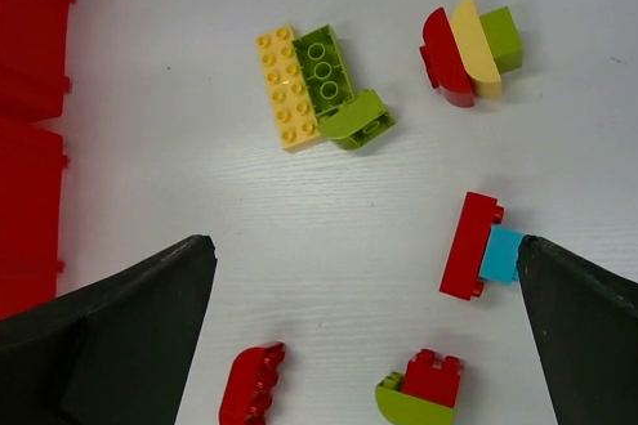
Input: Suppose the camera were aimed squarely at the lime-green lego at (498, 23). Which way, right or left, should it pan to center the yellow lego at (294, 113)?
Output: left
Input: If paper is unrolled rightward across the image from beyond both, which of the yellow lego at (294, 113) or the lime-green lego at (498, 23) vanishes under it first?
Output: the yellow lego
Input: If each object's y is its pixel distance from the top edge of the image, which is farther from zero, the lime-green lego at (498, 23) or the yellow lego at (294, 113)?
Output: the yellow lego
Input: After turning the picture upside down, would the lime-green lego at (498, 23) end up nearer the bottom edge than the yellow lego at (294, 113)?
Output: yes
